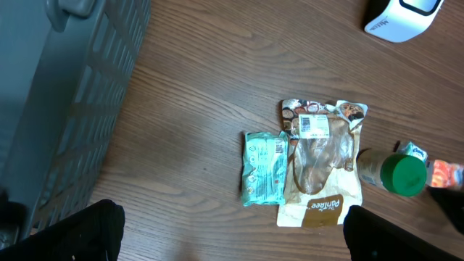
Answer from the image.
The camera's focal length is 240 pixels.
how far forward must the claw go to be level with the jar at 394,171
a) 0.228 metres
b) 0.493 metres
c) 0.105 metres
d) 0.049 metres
a)

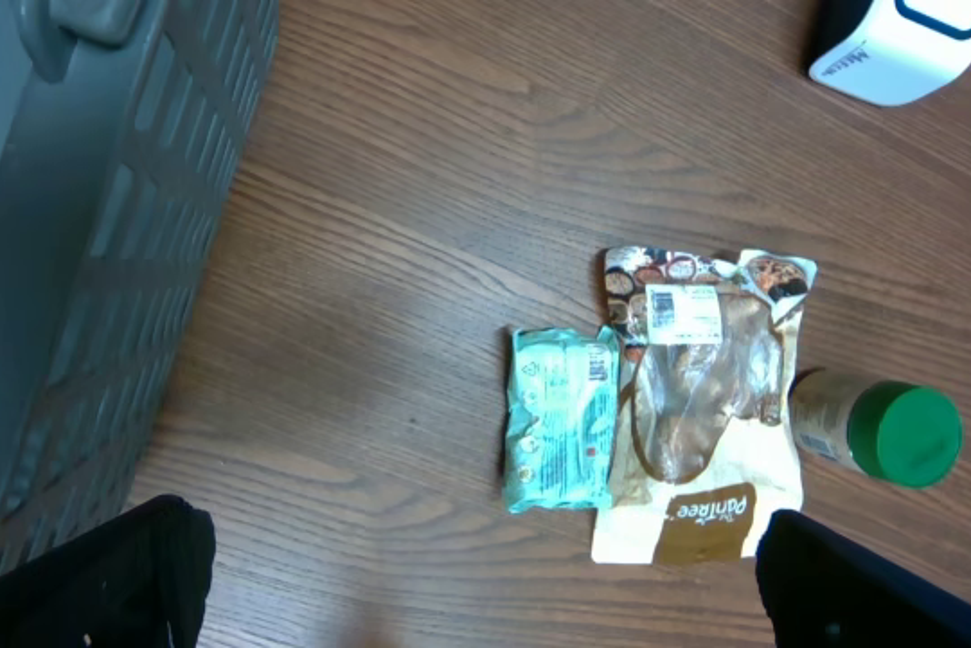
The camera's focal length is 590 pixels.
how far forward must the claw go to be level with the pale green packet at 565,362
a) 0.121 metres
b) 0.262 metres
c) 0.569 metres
b)

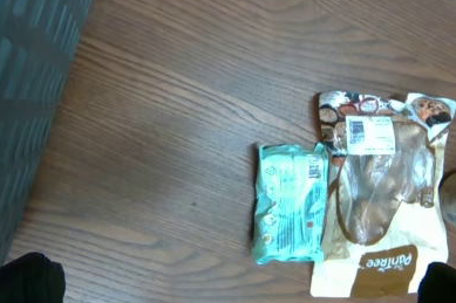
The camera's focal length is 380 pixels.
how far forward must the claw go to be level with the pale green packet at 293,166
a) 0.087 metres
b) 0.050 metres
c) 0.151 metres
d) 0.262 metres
d)

